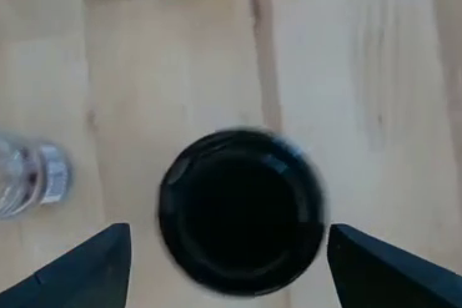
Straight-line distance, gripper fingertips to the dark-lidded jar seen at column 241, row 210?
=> 10 mm.
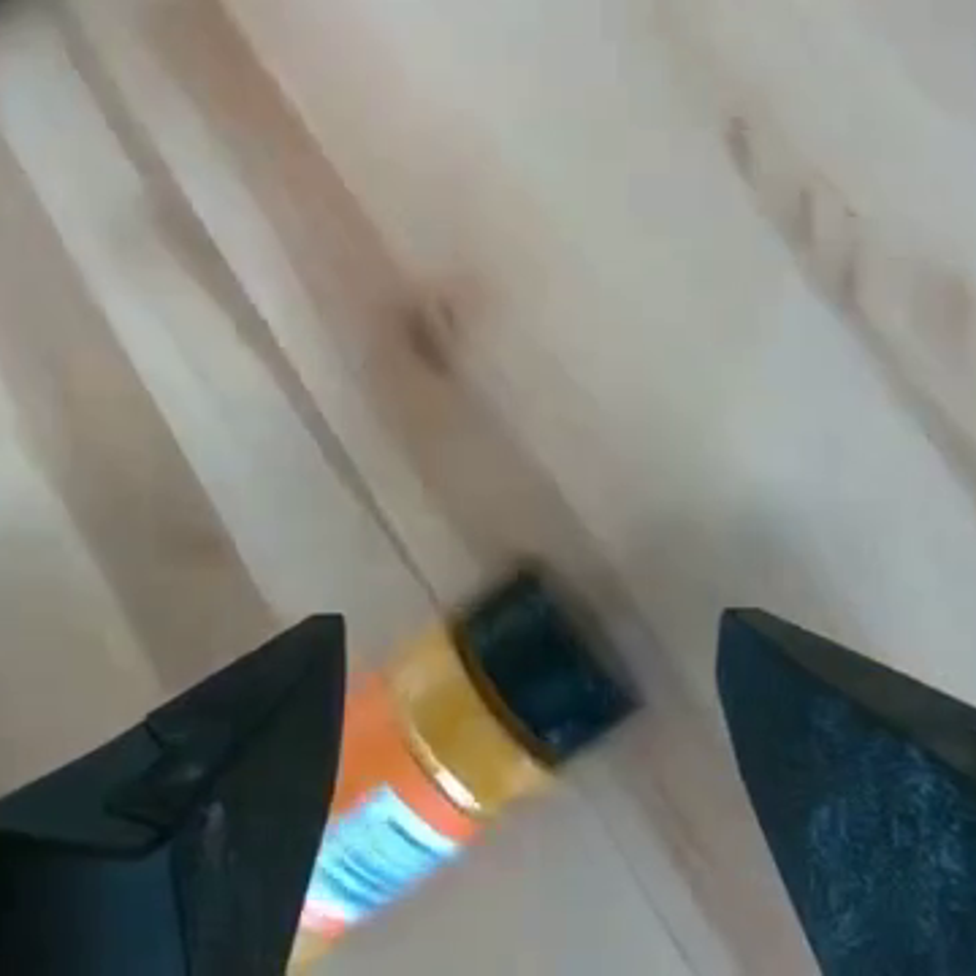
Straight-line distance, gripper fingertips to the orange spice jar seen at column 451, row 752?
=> 94 mm.
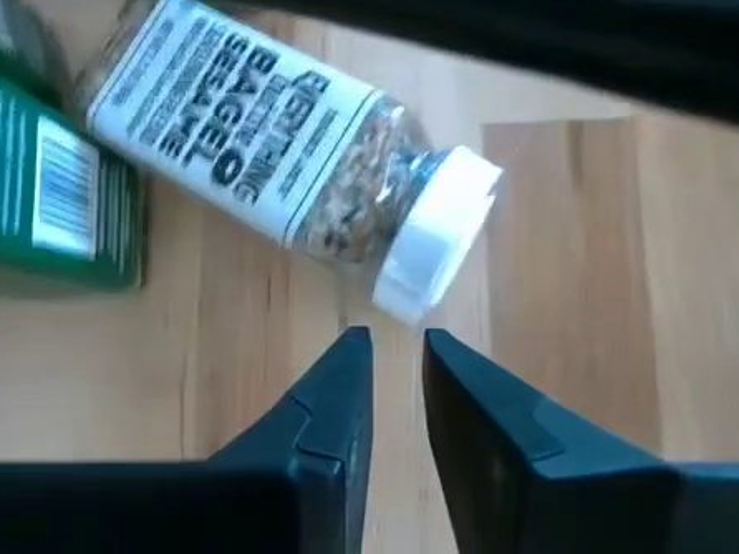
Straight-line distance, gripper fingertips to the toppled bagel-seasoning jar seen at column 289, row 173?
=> 51 mm.
